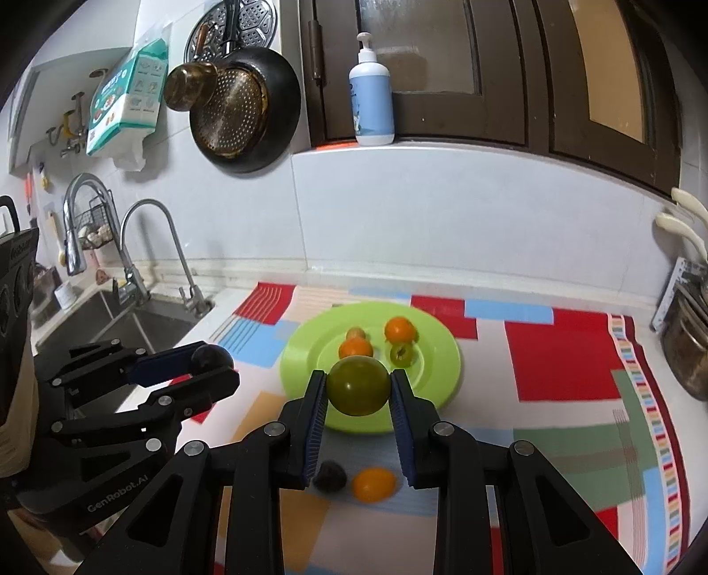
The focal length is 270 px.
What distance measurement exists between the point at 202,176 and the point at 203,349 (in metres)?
0.452

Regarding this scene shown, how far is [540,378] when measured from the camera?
28.1 cm

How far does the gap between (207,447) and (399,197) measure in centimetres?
37.8

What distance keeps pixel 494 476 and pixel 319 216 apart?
16.49 inches

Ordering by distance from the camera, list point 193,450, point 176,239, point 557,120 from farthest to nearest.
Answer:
1. point 176,239
2. point 557,120
3. point 193,450

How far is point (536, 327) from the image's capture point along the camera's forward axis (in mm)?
353

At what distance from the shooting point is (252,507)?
4.5 cm

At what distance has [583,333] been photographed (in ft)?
1.059

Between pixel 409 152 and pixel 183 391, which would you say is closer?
pixel 183 391

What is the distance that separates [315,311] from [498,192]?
336 mm

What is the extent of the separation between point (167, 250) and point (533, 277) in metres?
0.802

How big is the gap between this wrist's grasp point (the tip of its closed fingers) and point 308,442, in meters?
0.058

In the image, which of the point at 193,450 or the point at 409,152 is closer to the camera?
the point at 193,450

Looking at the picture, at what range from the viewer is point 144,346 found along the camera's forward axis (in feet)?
1.385

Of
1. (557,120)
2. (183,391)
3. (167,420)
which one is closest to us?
(167,420)

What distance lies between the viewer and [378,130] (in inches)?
12.90

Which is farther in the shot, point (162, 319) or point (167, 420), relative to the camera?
point (162, 319)

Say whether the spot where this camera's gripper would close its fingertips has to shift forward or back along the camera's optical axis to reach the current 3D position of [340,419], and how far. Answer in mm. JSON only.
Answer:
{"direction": "forward", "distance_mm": 124}

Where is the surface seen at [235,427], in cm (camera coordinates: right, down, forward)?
(-13.9, 13.8, 26.3)

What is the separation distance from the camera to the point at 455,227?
371 millimetres

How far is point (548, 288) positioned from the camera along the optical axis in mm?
363

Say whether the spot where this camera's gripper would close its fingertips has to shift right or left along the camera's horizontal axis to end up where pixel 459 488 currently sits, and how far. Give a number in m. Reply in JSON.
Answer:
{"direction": "right", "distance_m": 0.023}

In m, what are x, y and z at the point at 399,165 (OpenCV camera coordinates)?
(0.058, -0.194, 0.342)

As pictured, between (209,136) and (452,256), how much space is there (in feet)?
1.444

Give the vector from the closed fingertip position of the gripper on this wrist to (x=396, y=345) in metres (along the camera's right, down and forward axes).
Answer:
(0.045, 0.012, 0.189)

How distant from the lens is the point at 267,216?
1.453ft

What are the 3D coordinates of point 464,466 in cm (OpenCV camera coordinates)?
(2.8, 4.3, 5.9)
